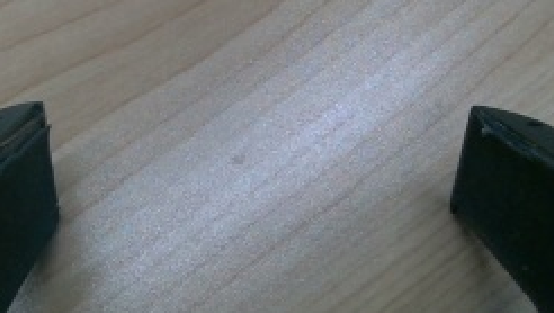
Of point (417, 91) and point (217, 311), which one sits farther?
point (417, 91)

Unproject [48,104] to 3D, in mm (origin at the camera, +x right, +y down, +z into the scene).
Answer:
(-52, -12, 106)

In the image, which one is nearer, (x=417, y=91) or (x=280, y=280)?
(x=280, y=280)

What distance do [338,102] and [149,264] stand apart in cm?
5.6

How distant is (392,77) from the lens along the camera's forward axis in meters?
0.120

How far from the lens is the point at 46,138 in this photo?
3.26 inches

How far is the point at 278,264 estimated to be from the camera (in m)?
0.100

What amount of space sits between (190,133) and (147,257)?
2.9cm

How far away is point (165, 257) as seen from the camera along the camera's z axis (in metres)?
0.097

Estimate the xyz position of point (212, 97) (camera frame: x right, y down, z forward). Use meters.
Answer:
(-0.015, -0.014, 0.112)

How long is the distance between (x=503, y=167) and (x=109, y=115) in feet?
0.259

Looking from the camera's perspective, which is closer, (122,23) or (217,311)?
(217,311)

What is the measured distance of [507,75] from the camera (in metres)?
0.124

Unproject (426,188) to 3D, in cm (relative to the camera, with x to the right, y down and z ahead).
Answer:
(3.2, 0.7, 11.0)

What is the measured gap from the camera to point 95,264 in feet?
0.312

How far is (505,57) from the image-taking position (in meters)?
0.126

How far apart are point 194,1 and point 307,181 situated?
0.054m

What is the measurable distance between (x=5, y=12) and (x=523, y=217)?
120 mm

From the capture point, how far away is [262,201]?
0.342ft

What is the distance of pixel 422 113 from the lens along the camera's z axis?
0.117 meters

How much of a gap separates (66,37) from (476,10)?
10.4 cm
